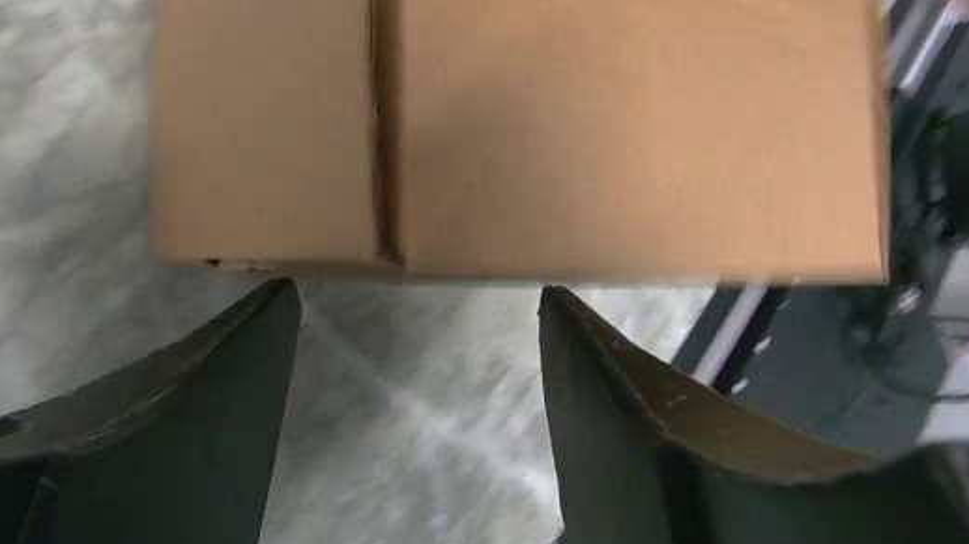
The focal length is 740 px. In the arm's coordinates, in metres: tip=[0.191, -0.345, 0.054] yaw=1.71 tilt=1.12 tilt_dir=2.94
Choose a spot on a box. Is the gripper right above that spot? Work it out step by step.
Box: pixel (519, 19)
Spot straight below the gripper: (415, 299)
Offset right in the picture ≈ -0.026 m, ignoring height (the point only appears right of the landing spot because of the viewpoint)
Offset up in the picture ≈ 0.033 m
Picture right, in the arm's axes = (cos(yaw), sin(yaw)) = (cos(1.71), sin(1.71)) = (-0.139, 0.990)
Picture up, in the arm's axes = (-sin(yaw), cos(yaw)) = (-0.990, -0.139)
Move = offset right × picture right + offset up × picture up = -0.026 × (-0.139, 0.990) + 0.033 × (-0.990, -0.139) = (-0.029, -0.030) m
New position = tip + move = (0.191, -0.345) + (-0.029, -0.030) = (0.162, -0.375) m
Length of the move = √((-0.029)² + (-0.030)²) = 0.042 m
Lined up (within 0.02 m)? 0.042 ≥ 0.02, so no
